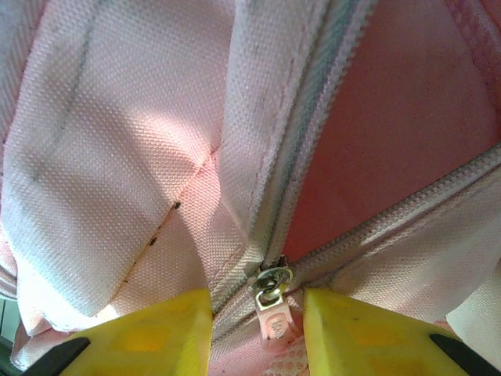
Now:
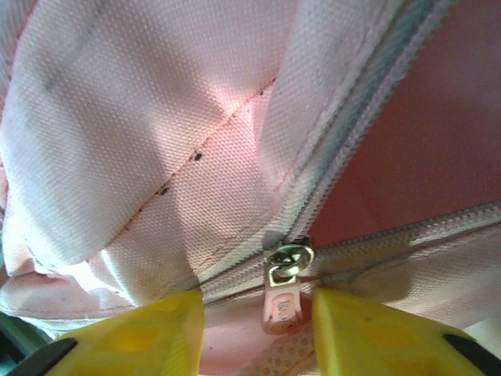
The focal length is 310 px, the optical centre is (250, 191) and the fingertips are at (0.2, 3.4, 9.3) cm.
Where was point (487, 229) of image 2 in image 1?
[437, 209]
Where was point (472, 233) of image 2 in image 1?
[426, 214]
